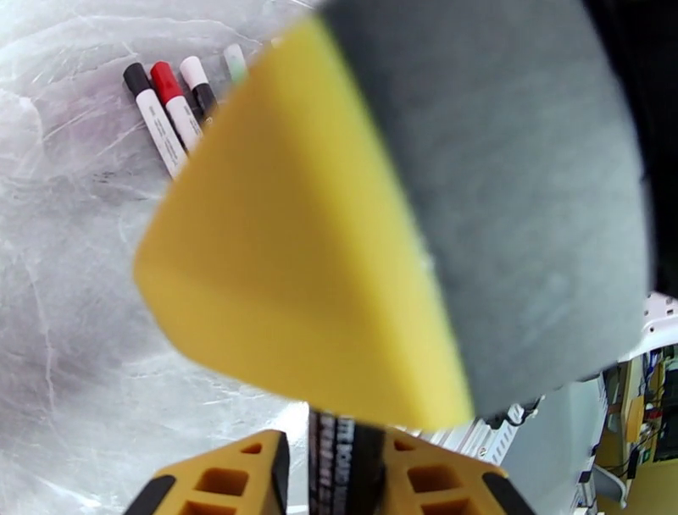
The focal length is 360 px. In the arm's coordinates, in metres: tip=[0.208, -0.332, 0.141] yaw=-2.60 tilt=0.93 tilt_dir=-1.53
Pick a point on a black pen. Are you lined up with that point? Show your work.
Black pen: at (344, 457)
Where the gripper would land if lowered straight down: (214, 401)
Gap right in the image ≈ -0.018 m, after correcting for the viewing angle (in raw pixels, the point is right of the landing spot)
Gap up in the image ≈ 0.004 m
Image right, in the arm's axes = (cos(yaw), sin(yaw)) = (cos(-2.60), sin(-2.60)) = (-0.857, -0.516)
Image up, in the arm's axes = (-sin(yaw), cos(yaw)) = (0.516, -0.857)
Move = gap right × image right + gap up × image up = -0.018 × (-0.857, -0.516) + 0.004 × (0.516, -0.857) = (0.017, 0.006) m
New position = tip + move = (0.208, -0.332) + (0.017, 0.006) = (0.225, -0.326) m
Distance to move = √(0.017² + 0.006²) = 0.018 m
Lined up (within 0.02 m)? 0.018 < 0.02, so yes
